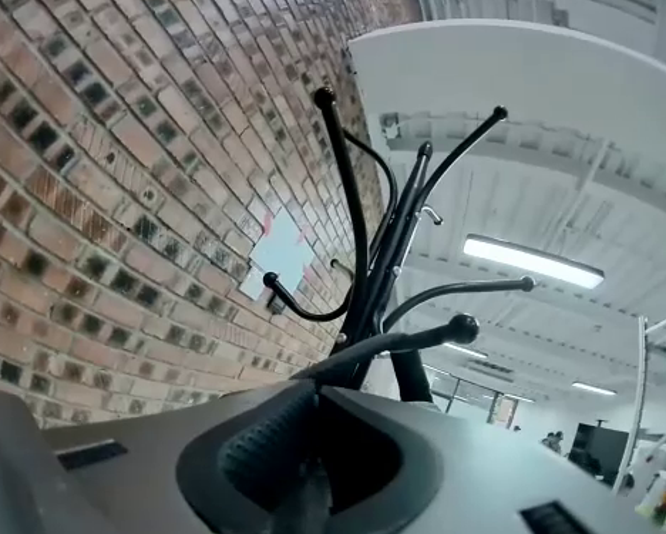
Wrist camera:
Comparing the point at (369, 225) with the point at (441, 359), the nearer to the camera is the point at (369, 225).
Comparing the point at (431, 141) and the point at (195, 353), the smaller distance from the camera belongs to the point at (195, 353).
From the camera's viewpoint, the closer of the point at (397, 180) and the point at (231, 315) is the point at (231, 315).
From the lens, the point at (255, 370) is about 0.77 m away.
The 3D distance between the point at (441, 359) and the point at (231, 315) comes to 4.89 m.
